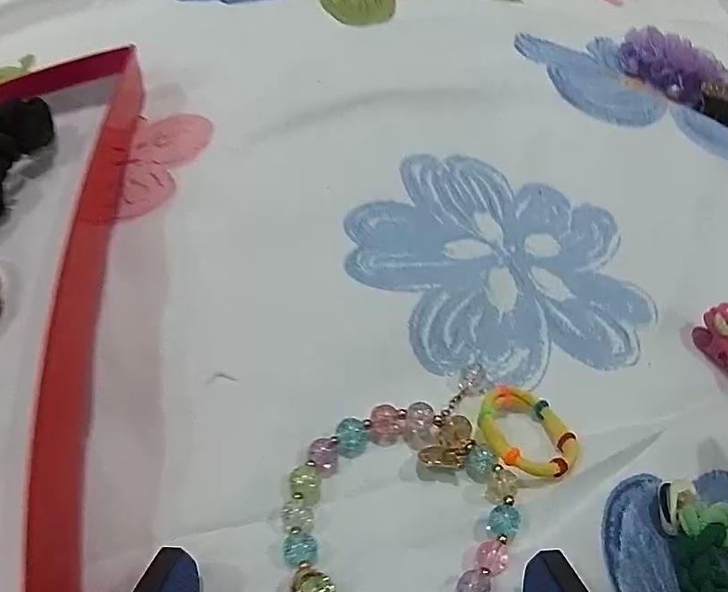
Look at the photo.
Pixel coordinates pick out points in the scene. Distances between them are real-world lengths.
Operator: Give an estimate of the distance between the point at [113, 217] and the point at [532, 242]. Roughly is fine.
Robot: 154 millimetres
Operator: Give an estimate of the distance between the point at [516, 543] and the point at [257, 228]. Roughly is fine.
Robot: 131 millimetres
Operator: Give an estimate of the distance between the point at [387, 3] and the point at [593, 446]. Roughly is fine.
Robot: 307 millimetres
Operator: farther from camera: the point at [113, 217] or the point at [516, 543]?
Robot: the point at [113, 217]
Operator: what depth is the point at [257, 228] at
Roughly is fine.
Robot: 191 millimetres
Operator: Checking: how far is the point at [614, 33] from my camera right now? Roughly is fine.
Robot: 388 millimetres
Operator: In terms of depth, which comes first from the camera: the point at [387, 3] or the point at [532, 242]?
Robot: the point at [532, 242]
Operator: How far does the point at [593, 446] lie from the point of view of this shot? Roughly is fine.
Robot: 144 millimetres
